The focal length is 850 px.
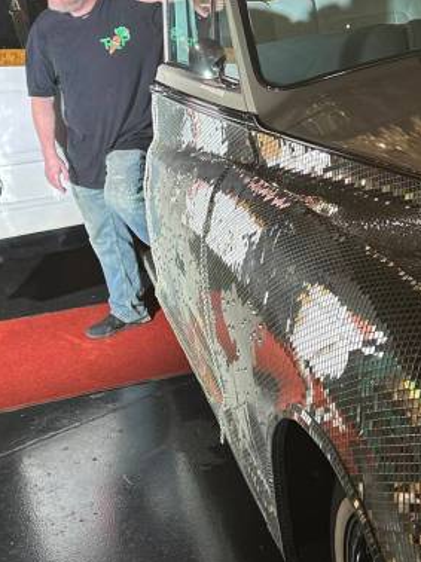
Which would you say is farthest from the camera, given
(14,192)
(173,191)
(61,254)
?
(61,254)

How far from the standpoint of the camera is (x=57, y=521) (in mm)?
2837

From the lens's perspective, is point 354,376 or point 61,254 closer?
point 354,376

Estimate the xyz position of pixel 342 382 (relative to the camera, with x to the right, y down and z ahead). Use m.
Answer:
(0.23, 0.17, 1.44)

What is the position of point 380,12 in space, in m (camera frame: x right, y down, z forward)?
(0.61, -0.96, 2.99)

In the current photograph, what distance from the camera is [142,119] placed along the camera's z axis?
386cm

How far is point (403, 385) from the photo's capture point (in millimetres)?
1308

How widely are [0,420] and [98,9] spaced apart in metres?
1.83

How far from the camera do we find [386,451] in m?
1.30

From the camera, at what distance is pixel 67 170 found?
13.4 feet

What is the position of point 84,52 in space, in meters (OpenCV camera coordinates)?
(-0.56, -1.01, 3.77)

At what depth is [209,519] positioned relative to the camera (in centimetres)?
273

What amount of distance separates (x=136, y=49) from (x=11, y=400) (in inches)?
64.3

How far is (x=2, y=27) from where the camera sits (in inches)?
164

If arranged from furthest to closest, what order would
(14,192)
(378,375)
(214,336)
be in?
(14,192)
(214,336)
(378,375)

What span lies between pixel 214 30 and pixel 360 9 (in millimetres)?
633

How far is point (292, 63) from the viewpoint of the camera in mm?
2570

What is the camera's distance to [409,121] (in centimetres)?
209

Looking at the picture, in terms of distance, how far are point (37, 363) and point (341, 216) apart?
256 centimetres

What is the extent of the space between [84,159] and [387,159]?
2201 mm

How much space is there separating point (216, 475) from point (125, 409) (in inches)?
26.7

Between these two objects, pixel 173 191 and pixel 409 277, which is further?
pixel 173 191

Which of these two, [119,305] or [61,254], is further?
[61,254]
